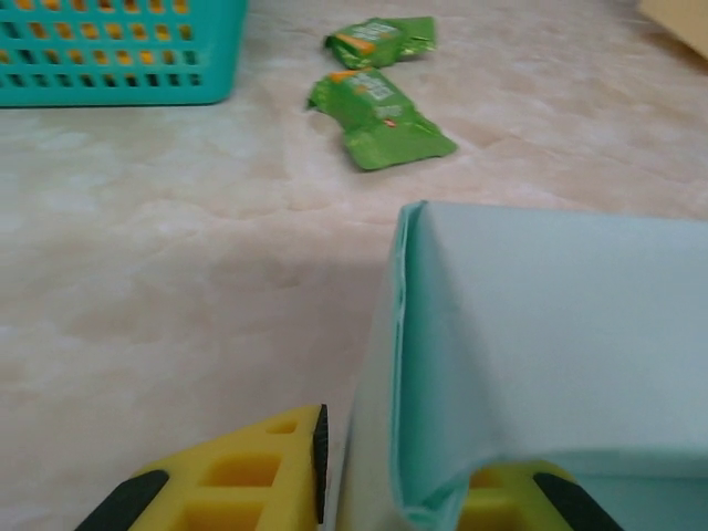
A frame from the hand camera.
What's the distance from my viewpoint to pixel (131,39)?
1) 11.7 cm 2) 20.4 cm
2) 20.4 cm
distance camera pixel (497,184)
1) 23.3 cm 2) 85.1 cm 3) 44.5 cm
1) 23.3 cm
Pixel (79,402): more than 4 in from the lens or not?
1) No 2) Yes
2) Yes
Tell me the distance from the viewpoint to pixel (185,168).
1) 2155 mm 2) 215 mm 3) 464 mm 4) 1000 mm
2) 215 mm
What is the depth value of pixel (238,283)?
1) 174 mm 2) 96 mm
1) 174 mm
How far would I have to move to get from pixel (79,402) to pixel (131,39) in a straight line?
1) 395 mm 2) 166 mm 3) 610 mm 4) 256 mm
2) 166 mm
